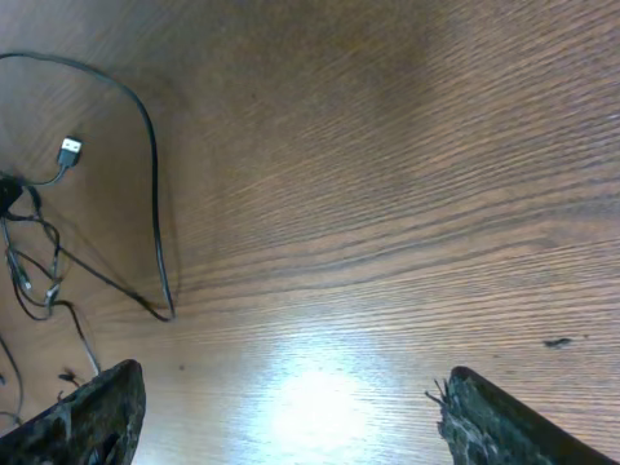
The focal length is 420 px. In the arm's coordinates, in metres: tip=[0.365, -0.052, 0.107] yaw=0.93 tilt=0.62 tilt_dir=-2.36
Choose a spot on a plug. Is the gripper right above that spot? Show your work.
Plug: at (71, 146)
Going straight down, the gripper lands at: (452, 238)
Offset right in the picture ≈ -0.318 m
Offset up in the picture ≈ 0.012 m
Picture right, in the arm's axes = (cos(yaw), sin(yaw)) = (cos(0.93), sin(0.93)) = (0.598, 0.802)
Picture up, in the arm's axes = (-sin(yaw), cos(yaw)) = (-0.802, 0.598)
Move = offset right × picture right + offset up × picture up = -0.318 × (0.598, 0.802) + 0.012 × (-0.802, 0.598) = (-0.200, -0.248) m
New position = tip + move = (0.365, -0.052) + (-0.200, -0.248) = (0.165, -0.300) m
Length of the move = √((-0.200)² + (-0.248)²) = 0.319 m
Lined up (within 0.02 m)? 0.319 ≥ 0.02, so no
